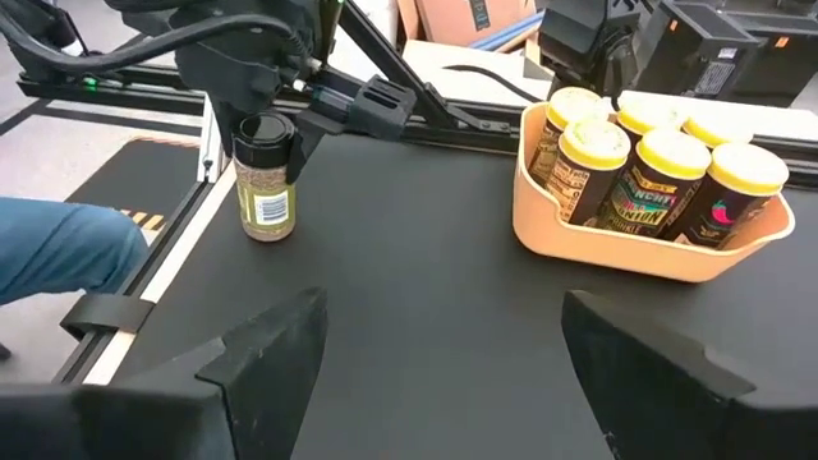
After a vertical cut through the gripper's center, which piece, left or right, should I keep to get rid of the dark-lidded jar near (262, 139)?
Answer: Right
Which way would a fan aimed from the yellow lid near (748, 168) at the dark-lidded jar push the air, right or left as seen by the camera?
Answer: Left
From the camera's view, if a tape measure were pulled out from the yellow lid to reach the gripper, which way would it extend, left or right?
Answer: Left
